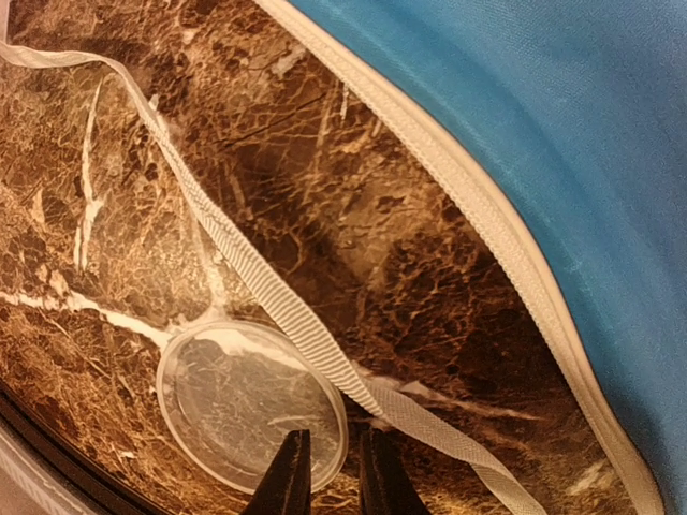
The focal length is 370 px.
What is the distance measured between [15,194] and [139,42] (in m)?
0.098

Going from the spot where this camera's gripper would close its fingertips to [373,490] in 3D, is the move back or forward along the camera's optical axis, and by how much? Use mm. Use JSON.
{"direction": "back", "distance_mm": 28}

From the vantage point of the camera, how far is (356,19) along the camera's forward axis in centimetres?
6.1

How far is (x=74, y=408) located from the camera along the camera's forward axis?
0.140 m

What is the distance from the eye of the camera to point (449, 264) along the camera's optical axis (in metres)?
0.090

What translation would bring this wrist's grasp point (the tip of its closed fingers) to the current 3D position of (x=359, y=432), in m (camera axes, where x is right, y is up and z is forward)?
(0.007, -0.002, 0.011)

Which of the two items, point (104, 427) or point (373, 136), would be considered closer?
point (373, 136)

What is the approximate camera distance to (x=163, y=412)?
110 mm

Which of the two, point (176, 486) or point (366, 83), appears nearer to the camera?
point (366, 83)

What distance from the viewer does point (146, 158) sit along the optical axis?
0.106 meters

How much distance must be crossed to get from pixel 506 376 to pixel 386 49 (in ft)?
0.284

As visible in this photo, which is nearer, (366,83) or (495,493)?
(366,83)

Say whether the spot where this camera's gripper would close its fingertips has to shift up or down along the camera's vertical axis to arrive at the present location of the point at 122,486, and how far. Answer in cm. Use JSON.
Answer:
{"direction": "down", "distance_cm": 6.6}

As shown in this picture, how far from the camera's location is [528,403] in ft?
0.297

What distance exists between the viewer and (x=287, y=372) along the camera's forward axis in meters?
0.106

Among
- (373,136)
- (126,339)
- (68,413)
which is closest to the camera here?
(373,136)

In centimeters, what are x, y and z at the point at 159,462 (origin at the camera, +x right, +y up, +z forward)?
(-7.5, -8.8, 13.0)

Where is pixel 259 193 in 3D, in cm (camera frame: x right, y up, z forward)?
(-2.0, 1.8, 9.9)

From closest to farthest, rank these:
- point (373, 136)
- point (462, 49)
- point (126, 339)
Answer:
point (462, 49) → point (373, 136) → point (126, 339)

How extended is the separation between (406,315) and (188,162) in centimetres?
7.7

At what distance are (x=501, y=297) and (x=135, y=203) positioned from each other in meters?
0.115

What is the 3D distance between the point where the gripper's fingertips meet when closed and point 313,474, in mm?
25

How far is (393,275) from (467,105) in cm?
4.7

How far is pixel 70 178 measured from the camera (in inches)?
4.55

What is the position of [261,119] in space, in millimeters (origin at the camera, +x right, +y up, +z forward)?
(-20, 38, 95)

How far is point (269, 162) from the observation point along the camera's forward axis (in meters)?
0.096

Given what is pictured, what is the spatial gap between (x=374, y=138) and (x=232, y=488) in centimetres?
13.5
